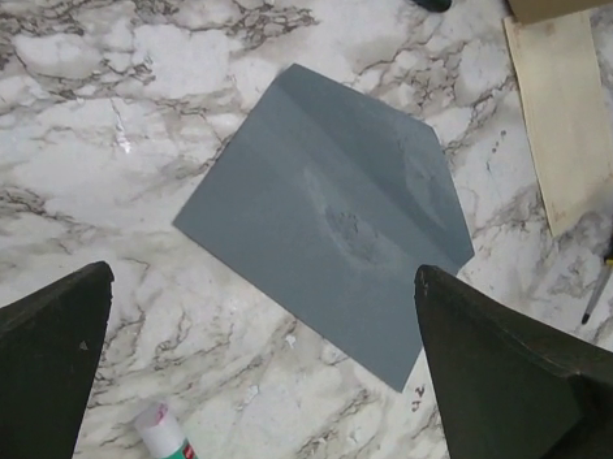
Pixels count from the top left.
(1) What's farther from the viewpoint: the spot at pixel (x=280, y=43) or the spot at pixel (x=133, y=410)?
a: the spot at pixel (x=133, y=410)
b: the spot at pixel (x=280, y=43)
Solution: b: the spot at pixel (x=280, y=43)
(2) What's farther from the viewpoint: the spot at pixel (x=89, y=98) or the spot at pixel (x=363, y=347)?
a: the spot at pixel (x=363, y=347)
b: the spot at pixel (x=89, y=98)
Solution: a: the spot at pixel (x=363, y=347)
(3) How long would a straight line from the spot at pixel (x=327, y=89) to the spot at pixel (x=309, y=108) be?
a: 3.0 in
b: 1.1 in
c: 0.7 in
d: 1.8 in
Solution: c: 0.7 in
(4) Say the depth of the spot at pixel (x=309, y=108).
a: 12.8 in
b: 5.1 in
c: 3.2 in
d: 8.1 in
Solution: a: 12.8 in
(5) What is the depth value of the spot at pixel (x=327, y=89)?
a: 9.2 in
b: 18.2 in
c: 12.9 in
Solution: c: 12.9 in
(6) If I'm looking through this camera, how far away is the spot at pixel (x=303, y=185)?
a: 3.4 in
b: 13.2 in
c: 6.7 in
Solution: b: 13.2 in
